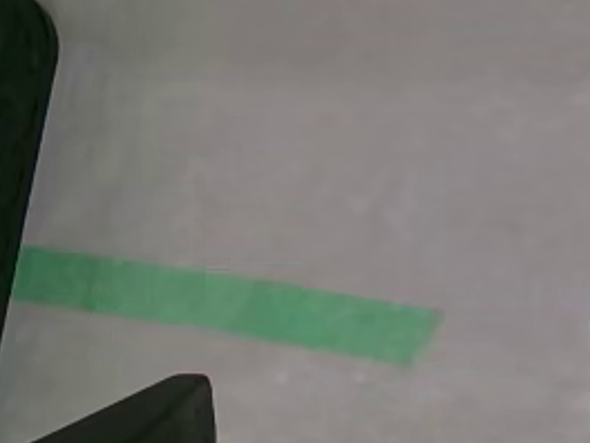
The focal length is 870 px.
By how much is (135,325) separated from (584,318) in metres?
0.149

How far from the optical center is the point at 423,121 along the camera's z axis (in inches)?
11.12

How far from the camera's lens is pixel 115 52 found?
319 millimetres

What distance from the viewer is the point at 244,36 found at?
30.5 cm

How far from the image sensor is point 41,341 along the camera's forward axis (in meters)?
0.313

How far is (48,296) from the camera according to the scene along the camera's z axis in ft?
1.032

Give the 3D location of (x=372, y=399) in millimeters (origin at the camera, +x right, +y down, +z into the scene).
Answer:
(25, 57, 276)

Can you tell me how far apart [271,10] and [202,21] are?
25mm

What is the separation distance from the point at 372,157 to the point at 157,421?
202 mm

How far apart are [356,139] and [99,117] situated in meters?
0.092

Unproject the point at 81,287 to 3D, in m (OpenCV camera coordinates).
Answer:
(-0.071, 0.023, 0.311)

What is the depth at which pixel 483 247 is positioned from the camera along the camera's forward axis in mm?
271

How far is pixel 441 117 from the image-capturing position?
0.281m

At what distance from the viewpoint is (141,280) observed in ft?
1.001

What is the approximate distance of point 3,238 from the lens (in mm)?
311

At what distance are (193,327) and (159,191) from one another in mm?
48

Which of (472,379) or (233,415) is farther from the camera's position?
(233,415)

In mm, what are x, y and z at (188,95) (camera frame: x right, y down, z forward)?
(-35, -43, 309)

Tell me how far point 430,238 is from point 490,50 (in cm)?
6.5
